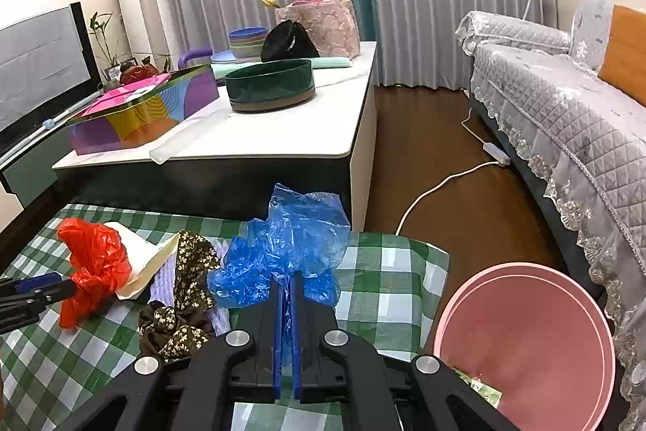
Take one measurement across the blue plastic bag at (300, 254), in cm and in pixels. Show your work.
True span ≈ 5.4 cm
Edge pixels: (232, 242), (340, 261)
Span in the image = sqrt((340 - 232)^2 + (261 - 242)^2) = 110 px
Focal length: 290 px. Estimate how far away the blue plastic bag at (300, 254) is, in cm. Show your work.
Distance = focal length * true span / span in the image = 290 * 5.4 / 110 = 14.2 cm
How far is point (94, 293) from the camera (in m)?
0.26
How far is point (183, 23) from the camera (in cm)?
191.1
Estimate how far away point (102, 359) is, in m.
0.23
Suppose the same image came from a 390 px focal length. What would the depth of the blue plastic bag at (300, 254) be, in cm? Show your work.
Distance = focal length * true span / span in the image = 390 * 5.4 / 110 = 19.1 cm
